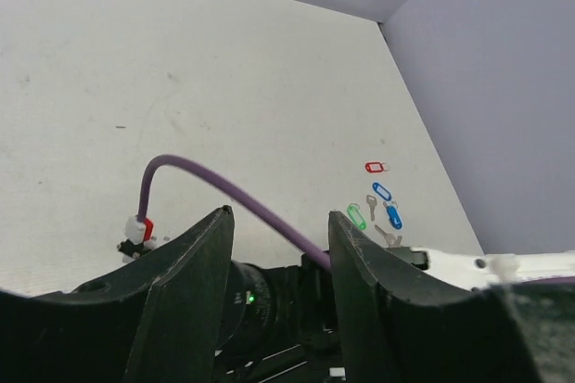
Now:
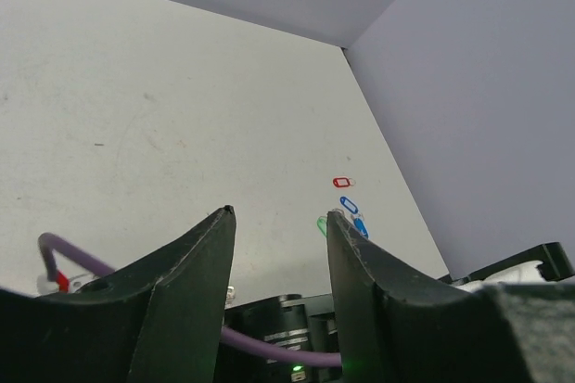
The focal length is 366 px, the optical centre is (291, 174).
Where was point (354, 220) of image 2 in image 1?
[387, 207]
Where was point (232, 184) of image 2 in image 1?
[258, 168]
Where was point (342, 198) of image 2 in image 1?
[375, 185]
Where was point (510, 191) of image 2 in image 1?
[563, 179]
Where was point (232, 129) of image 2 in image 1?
[259, 110]
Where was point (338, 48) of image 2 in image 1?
[374, 23]
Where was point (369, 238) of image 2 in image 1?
[403, 227]
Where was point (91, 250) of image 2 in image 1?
[112, 237]
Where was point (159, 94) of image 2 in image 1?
[183, 73]
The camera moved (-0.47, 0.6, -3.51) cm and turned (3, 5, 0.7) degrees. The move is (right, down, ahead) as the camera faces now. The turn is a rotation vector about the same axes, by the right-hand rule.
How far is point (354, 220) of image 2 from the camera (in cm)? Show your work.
Same point in image 1: (387, 207)
Lens distortion: small
Corrected for the turn = (387, 207) rotated by (-3, -5, -0.7) degrees = (355, 225)
Parallax in y = 225 - 220 = 5 px, too small to triangulate
Depth by eye ≈ 75.6 cm
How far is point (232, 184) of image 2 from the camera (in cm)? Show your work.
Same point in image 1: (258, 168)
Lens distortion: small
Corrected for the turn = (258, 168) rotated by (-3, -5, -0.7) degrees = (225, 188)
Parallax in x = 225 - 232 = -7 px, too small to triangulate
Depth by eye ≈ 61.9 cm
